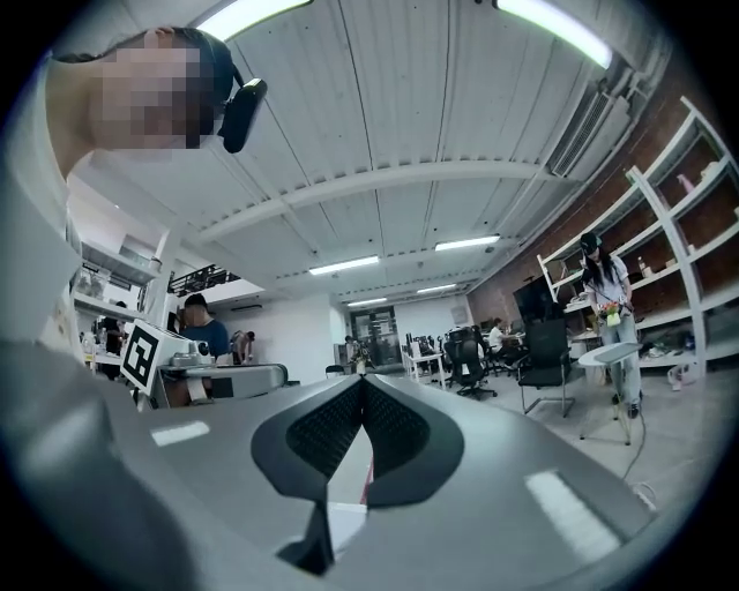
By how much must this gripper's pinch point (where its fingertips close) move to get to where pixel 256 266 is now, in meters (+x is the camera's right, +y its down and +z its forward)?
(-2.304, -0.618, 3.255)

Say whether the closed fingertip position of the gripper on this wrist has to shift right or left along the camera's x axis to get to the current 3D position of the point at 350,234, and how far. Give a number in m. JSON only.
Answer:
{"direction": "left", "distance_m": 0.254}

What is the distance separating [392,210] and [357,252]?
1211 mm

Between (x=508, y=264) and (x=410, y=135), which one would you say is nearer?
(x=410, y=135)

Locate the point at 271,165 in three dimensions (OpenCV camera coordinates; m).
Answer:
(-0.979, -1.325, 1.467)

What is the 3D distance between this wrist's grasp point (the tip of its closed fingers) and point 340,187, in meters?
2.026

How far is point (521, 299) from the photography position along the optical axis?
302.3 centimetres

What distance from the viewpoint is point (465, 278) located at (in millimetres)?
4947

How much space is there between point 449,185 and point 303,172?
5.997 feet

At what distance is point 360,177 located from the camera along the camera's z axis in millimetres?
1718

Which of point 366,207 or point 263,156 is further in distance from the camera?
point 366,207

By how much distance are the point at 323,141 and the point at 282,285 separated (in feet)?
11.107

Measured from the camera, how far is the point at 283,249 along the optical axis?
2.993m

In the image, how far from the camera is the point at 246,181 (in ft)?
5.127

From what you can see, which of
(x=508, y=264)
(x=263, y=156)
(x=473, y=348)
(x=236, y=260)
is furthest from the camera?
(x=508, y=264)

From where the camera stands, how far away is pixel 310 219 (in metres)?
2.372

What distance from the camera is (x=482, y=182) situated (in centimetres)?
192.0

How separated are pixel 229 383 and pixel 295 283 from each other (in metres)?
4.199

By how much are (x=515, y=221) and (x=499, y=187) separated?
1.262 m

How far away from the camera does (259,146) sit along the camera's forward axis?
1223 millimetres

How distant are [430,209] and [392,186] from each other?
2.607ft

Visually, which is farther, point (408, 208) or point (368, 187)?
point (408, 208)

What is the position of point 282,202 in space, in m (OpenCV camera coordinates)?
(-0.971, -1.048, 1.800)

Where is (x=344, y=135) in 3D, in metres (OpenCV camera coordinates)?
(-0.199, -1.470, 1.314)

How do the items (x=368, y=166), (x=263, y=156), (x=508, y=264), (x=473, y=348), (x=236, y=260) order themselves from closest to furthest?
(x=263, y=156) → (x=368, y=166) → (x=473, y=348) → (x=236, y=260) → (x=508, y=264)

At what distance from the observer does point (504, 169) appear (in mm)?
1512

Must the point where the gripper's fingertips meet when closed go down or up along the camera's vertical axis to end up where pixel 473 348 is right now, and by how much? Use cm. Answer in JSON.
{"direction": "down", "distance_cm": 76.0}
